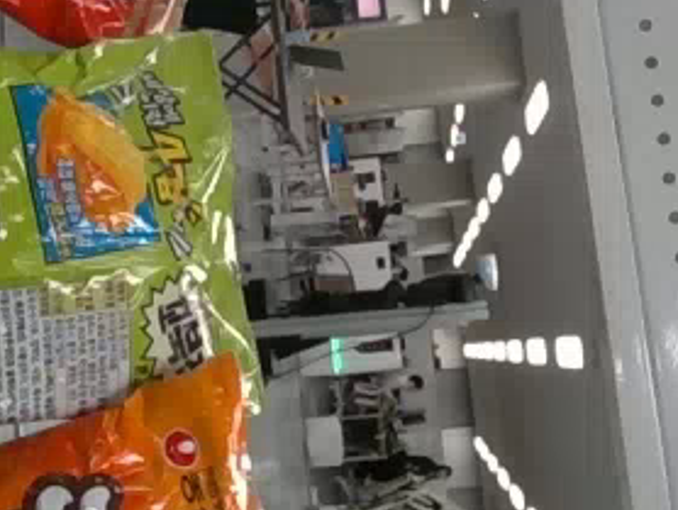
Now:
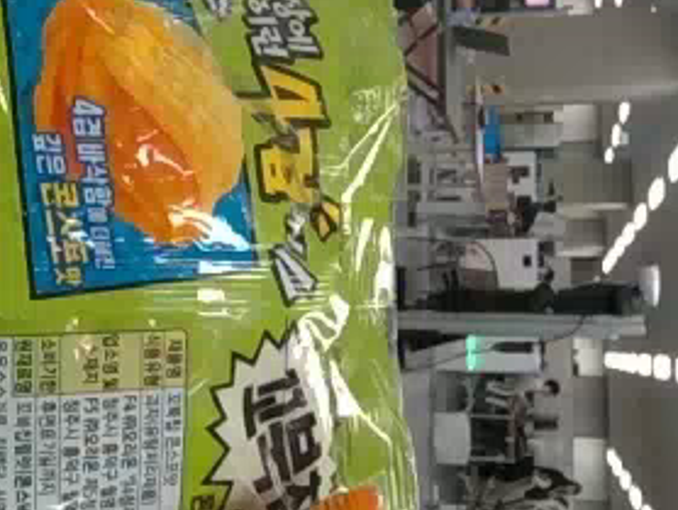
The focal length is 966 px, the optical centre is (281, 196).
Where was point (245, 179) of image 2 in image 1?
[149, 194]
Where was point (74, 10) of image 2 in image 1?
[52, 112]
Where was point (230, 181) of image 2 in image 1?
[141, 196]
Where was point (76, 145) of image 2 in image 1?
[61, 183]
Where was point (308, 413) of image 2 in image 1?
[193, 320]
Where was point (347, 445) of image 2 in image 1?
[216, 337]
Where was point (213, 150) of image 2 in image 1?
[130, 179]
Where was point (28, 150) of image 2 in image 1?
[36, 187]
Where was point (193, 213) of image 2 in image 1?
[124, 214]
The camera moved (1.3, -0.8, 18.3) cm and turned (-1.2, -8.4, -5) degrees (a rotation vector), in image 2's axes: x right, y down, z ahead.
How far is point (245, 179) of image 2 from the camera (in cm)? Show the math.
Match in image 1: (149, 194)
Lens distortion: small
With the camera's turn undone = (149, 194) rotated by (1.2, 8.4, 5) degrees = (293, 169)
Disparity in x = 293 - 245 = 48 px
Pixels from centre = 293 - 281 = 12 px
Depth = (focal length * move right - pixels from centre * move ahead) / disparity = (966 * 1.3 - 12 * 18.3) / 48 = (1255.8 - 219.6) / 48 = 1036.2 / 48 = 21.6 cm
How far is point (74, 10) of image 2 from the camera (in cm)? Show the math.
Match in image 1: (52, 112)
Lens distortion: small
With the camera's turn undone = (52, 112) rotated by (1.2, 8.4, 5) degrees = (206, 81)
Disparity in x = 206 - 74 = 132 px
Pixels from centre = 206 - 281 = -75 px
Depth = (focal length * move right - pixels from centre * move ahead) / disparity = (966 * 1.3 - (-75) * 18.3) / 132 = (1255.8 - (-1372.5)) / 132 = 2628.3 / 132 = 19.9 cm
